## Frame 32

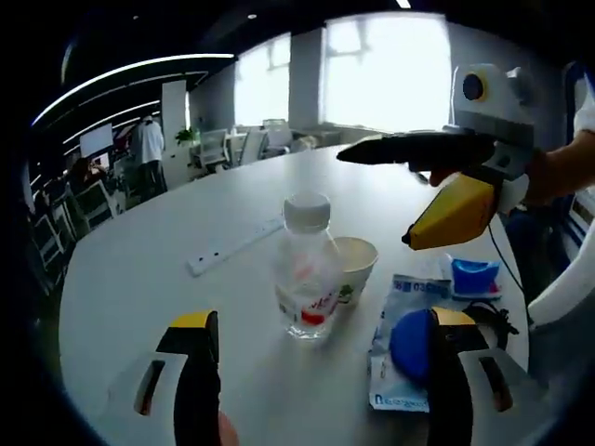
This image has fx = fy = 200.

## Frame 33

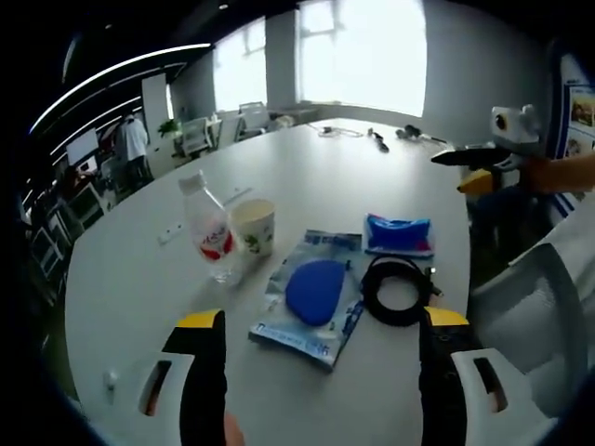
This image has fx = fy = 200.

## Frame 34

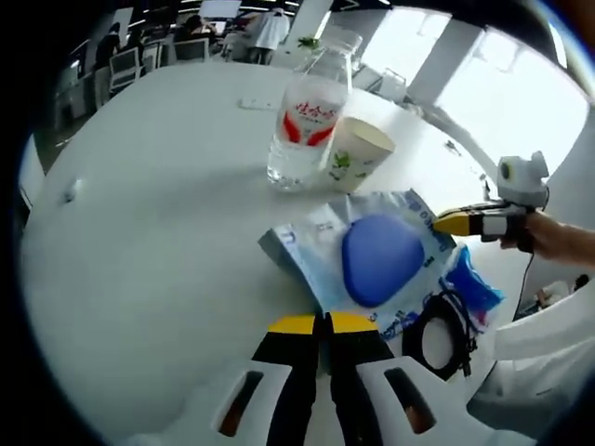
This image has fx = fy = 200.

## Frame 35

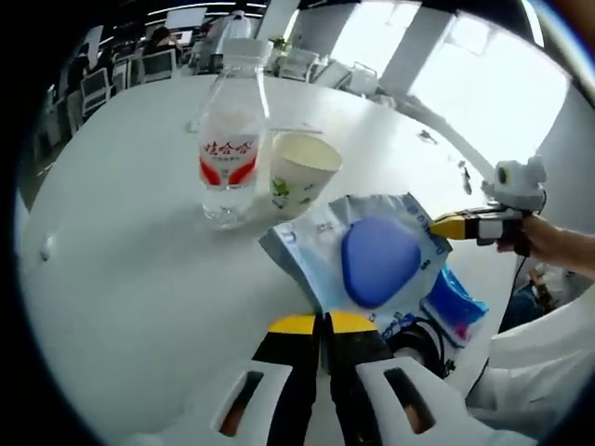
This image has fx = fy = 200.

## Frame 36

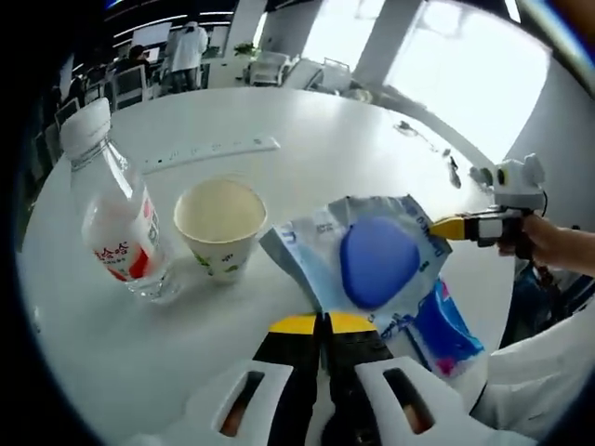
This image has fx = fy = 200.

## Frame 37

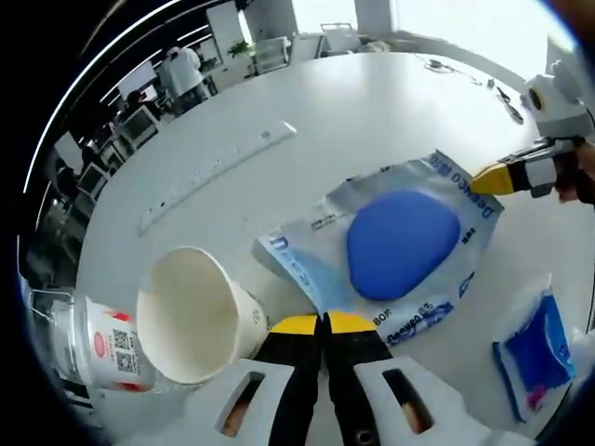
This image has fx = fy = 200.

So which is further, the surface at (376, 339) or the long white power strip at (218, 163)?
The long white power strip at (218, 163)
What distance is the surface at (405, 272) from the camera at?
Roughly 13.0 centimetres
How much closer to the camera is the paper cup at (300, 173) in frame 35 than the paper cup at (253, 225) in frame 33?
10.7 centimetres
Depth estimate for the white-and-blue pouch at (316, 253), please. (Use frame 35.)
Roughly 14.4 centimetres
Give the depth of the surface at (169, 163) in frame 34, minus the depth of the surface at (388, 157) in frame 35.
-27.8 centimetres
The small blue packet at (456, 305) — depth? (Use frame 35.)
Roughly 20.1 centimetres
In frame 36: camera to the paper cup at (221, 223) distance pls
Roughly 16.2 centimetres
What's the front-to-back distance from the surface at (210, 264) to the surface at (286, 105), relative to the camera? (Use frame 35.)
Roughly 30.4 centimetres
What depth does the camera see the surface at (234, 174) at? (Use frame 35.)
Roughly 13.9 centimetres
